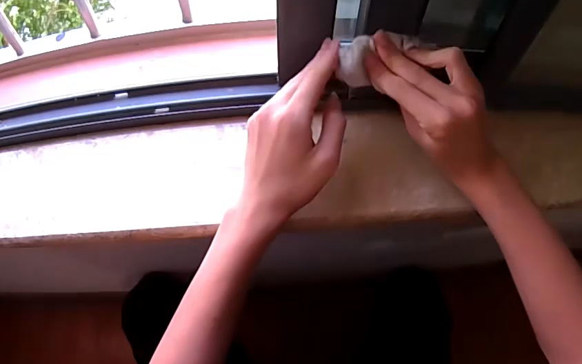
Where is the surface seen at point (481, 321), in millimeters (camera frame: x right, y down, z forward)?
(449, 328, 891)

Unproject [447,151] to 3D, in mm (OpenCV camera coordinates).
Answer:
(144, -30, 370)

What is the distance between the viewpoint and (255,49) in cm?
52.5

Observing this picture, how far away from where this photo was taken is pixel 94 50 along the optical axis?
0.551 meters

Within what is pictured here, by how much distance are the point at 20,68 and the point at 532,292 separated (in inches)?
29.26

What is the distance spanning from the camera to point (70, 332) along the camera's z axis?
0.933 m

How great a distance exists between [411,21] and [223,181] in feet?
0.806

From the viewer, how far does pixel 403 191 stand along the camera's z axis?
0.436 metres

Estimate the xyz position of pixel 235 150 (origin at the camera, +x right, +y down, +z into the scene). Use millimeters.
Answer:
(-60, -34, 453)

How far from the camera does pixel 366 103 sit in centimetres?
47.5

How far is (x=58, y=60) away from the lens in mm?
543

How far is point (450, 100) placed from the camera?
0.355 m

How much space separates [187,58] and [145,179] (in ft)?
0.592

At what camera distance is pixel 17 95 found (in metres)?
0.515

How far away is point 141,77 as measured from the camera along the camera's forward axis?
51.9 centimetres
